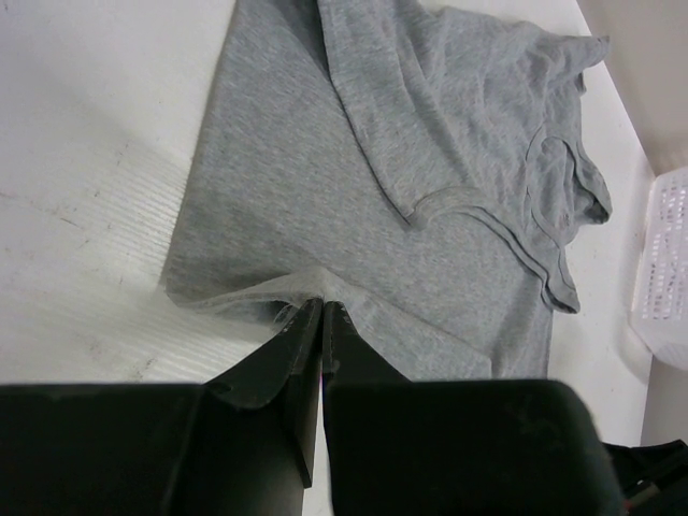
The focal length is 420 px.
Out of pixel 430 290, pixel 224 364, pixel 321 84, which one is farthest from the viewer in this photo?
pixel 430 290

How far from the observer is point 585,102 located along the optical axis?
1.681ft

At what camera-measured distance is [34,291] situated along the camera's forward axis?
0.165m

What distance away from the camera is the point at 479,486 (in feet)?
0.096

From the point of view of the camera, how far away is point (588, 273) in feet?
1.732

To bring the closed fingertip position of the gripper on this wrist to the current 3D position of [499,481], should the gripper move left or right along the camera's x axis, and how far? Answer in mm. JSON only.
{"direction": "right", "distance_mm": 16}

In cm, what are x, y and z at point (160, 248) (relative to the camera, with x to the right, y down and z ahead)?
(-8.2, -0.7, 19.6)

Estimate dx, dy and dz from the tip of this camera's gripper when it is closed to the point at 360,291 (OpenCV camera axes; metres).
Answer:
(0.020, 0.001, 0.119)

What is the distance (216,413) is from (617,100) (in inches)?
28.66

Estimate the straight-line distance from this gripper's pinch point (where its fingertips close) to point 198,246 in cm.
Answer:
8.9

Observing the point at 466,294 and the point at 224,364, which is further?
the point at 466,294

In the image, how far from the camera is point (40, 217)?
166 millimetres

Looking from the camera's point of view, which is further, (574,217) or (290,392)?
(574,217)

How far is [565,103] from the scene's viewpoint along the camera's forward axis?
0.443m

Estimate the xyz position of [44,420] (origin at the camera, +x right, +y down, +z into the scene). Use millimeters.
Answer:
(-23, 12, 33)

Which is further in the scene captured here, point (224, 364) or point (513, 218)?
point (513, 218)

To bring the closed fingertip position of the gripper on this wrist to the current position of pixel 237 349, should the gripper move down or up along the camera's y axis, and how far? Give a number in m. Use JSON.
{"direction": "down", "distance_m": 0.029}

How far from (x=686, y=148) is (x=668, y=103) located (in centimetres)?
10.8

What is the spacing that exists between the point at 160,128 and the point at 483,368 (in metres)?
0.307

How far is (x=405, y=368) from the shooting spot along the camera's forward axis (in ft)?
0.978

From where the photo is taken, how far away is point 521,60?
384 millimetres

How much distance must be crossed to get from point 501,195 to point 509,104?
84 mm

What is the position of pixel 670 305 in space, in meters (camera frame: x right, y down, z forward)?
(0.486, 0.061, 0.603)

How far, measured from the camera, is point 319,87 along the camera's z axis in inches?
9.88

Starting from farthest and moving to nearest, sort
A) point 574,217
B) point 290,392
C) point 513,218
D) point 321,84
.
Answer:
1. point 574,217
2. point 513,218
3. point 321,84
4. point 290,392

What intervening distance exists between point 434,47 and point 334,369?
0.282 metres

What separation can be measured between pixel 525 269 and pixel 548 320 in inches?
3.17
